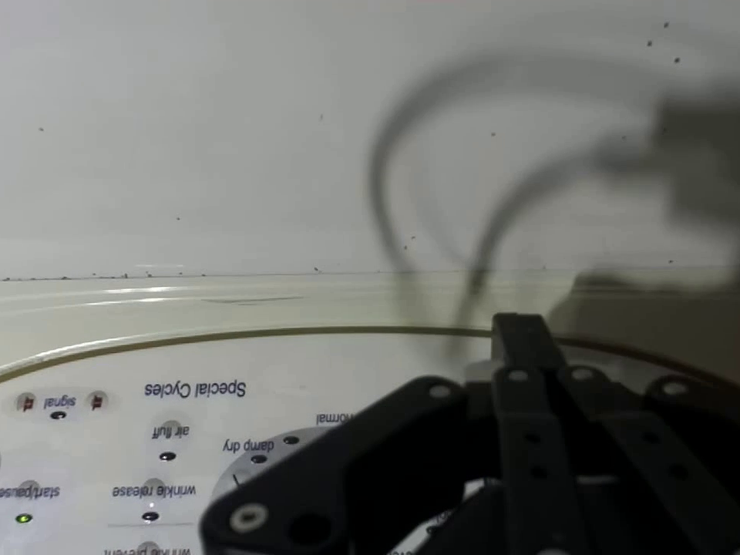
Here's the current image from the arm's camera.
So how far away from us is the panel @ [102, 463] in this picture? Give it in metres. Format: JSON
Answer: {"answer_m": 0.235}
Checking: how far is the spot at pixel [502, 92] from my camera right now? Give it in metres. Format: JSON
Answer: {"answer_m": 0.186}
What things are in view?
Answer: Black gripper, control panel, buttons, indicator lights, white surface, shadows
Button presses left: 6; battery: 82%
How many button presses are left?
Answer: 6 button presses
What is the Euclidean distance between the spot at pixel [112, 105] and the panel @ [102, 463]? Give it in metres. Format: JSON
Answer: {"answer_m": 0.138}
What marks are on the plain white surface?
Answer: It has small dark specks scattered over it.
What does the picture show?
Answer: A black robot gripper is over the white control panel of what looks like a dryer, seen upside down, with shadows cast on the white surface beyond it.
